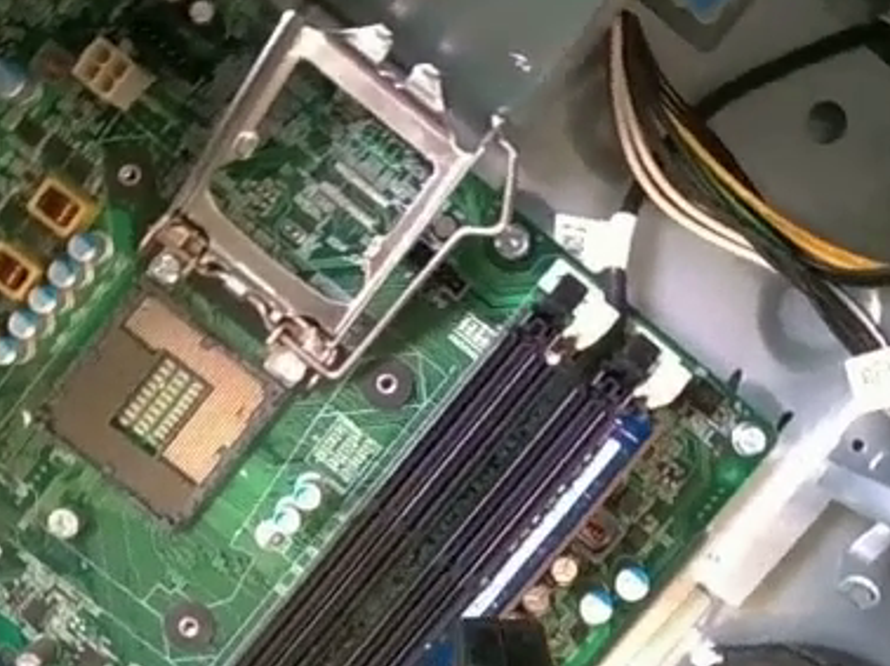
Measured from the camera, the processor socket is 8 in away.
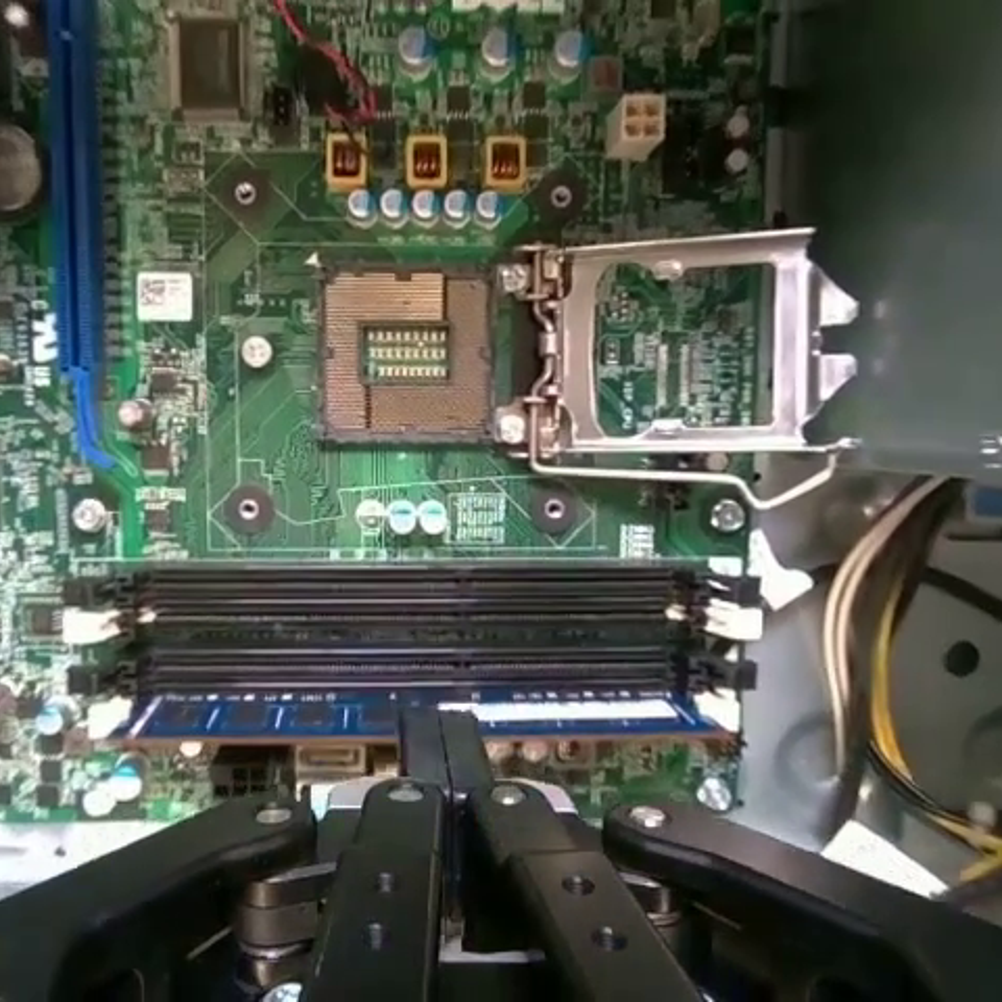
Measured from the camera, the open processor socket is 8 in away.
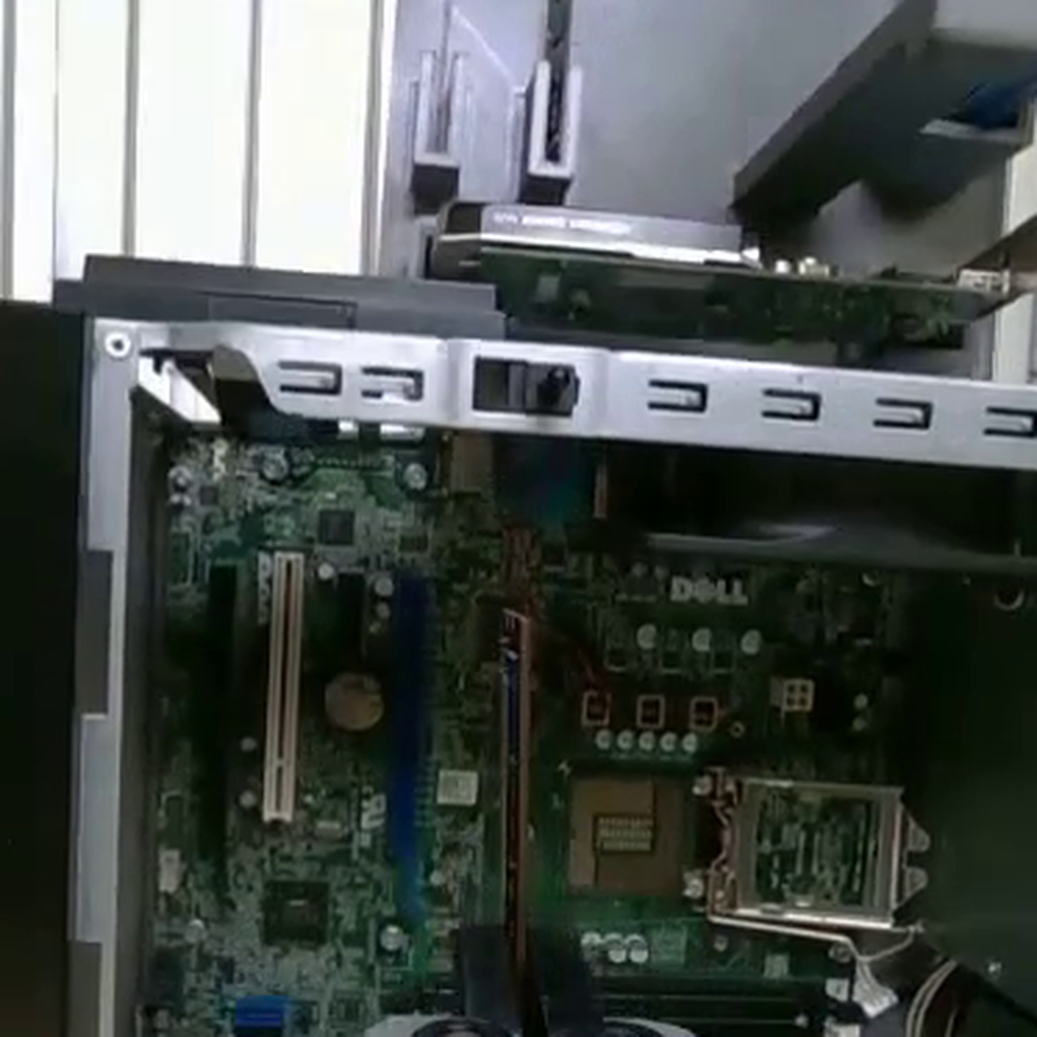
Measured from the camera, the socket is 15 in away.
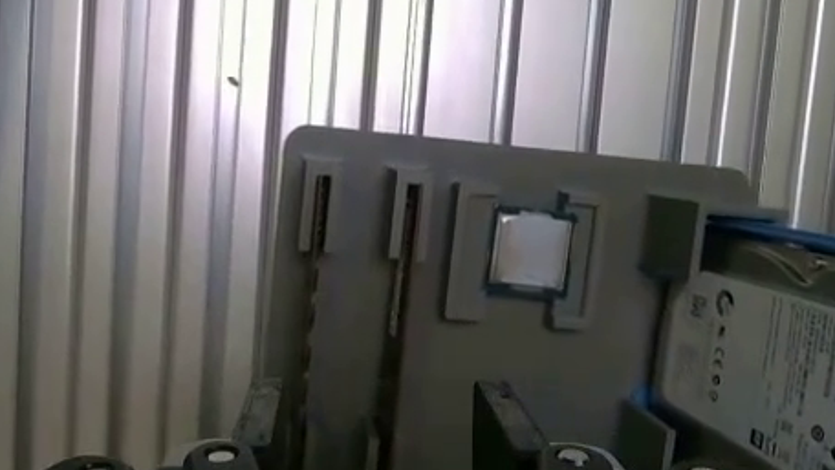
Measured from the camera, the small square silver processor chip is 12 in away.
